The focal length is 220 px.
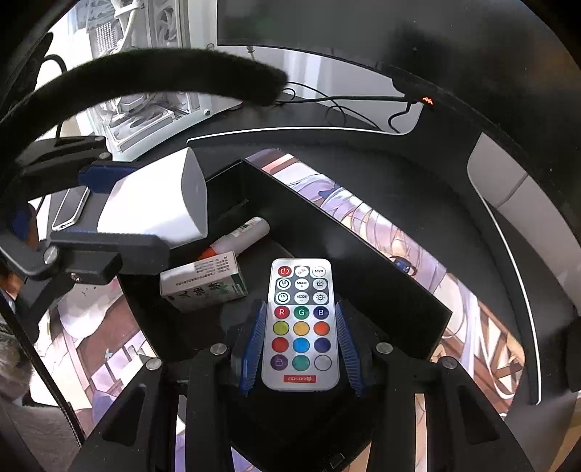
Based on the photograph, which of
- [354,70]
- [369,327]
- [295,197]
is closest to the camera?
[369,327]

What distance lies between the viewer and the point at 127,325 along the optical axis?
147 mm

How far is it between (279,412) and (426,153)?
35.9 centimetres

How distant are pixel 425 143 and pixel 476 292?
8.53 inches

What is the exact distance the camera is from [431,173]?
0.29 m

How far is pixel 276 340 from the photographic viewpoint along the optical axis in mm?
113

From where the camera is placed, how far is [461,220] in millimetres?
241

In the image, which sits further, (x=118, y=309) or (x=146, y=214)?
(x=118, y=309)

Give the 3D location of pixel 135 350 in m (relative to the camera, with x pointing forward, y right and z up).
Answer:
(0.137, -0.141, -0.084)

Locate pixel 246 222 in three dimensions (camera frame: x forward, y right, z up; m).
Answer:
(0.195, -0.049, 0.027)

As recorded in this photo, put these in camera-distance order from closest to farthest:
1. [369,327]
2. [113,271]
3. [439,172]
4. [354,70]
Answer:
[113,271], [369,327], [439,172], [354,70]

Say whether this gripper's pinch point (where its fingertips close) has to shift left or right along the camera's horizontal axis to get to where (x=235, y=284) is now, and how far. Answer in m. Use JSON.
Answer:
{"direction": "left", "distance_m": 0.046}

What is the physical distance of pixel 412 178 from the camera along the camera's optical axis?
0.28 m

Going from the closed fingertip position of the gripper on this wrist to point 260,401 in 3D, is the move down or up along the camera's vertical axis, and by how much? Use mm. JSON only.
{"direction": "down", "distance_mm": 68}

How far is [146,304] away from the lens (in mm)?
114

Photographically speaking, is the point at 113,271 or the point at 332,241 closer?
the point at 113,271

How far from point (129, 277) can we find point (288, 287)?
4.03 inches

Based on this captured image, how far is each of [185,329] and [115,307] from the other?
86mm

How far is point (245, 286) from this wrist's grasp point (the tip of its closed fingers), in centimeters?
5.9

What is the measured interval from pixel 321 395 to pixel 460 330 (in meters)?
0.14

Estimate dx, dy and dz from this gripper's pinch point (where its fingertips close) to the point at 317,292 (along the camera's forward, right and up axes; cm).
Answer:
(0.4, 0.9, 1.2)

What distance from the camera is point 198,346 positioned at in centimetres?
14.7

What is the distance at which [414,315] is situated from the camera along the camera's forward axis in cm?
11.9

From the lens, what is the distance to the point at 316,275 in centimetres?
14.2

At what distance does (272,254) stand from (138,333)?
142 mm

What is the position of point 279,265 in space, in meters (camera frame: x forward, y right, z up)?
(0.148, -0.015, -0.009)

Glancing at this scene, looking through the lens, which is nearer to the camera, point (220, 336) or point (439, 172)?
point (220, 336)
